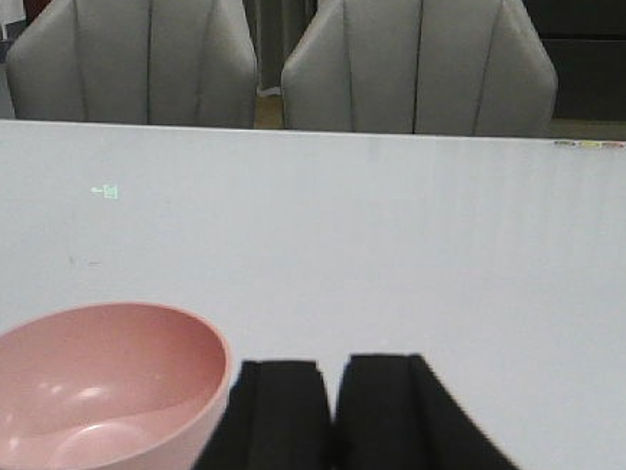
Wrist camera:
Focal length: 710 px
is the point at column 266, row 407 more distant from the lens than the point at column 211, row 166 No.
Is it the point at column 576, row 400 or the point at column 179, row 169 that's closer to the camera? The point at column 576, row 400.
The point at column 48, row 195 is how far from the camera? 70.4 cm.
How far off is the point at column 576, row 400 from the point at column 22, row 315? 36.6 cm.
